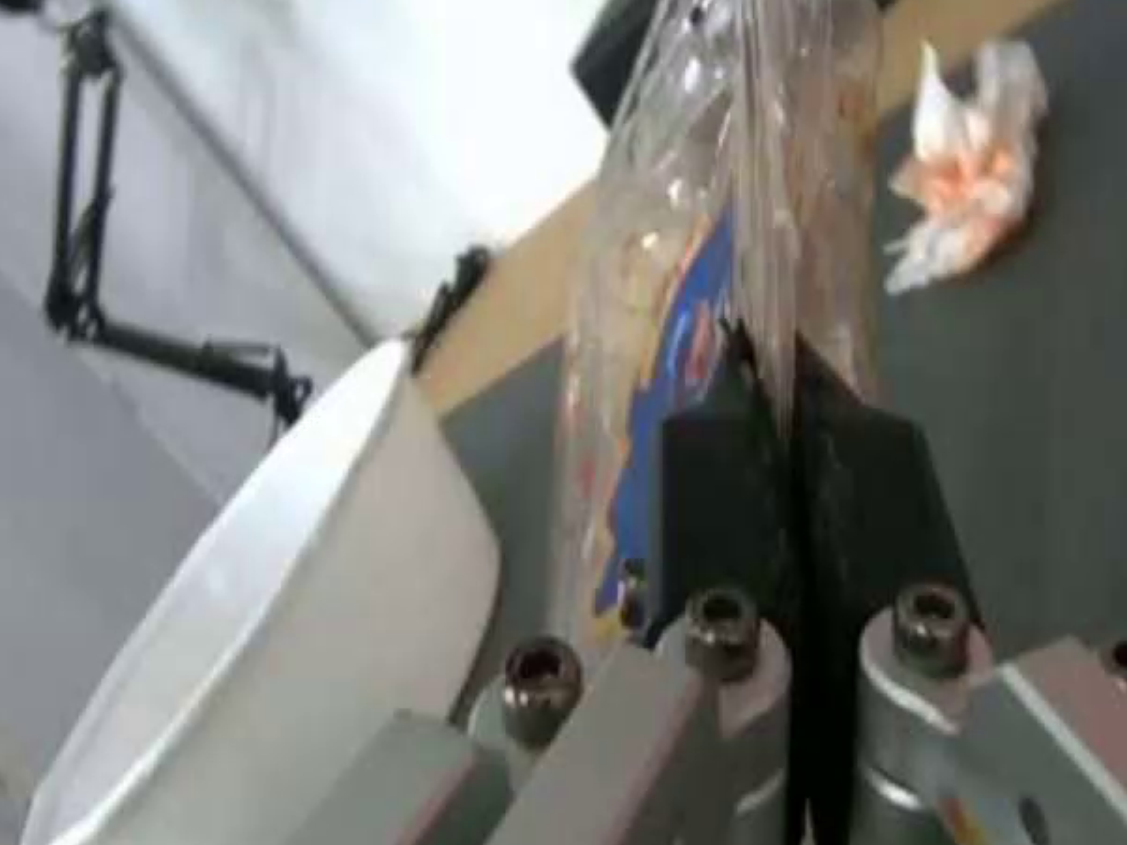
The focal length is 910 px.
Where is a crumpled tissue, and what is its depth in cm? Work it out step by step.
Location: (966, 171)
Opposite edges: (900, 159), (1036, 178)
Size in the image = sqrt((1036 - 900)^2 + (178 - 159)^2) = 137 px
Physical size: about 5.1 cm
Depth = focal length * physical size / size in the image = 910 * 5.1 / 137 = 33.9 cm
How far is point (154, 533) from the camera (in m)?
1.190
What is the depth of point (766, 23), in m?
0.157
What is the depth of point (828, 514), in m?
0.111
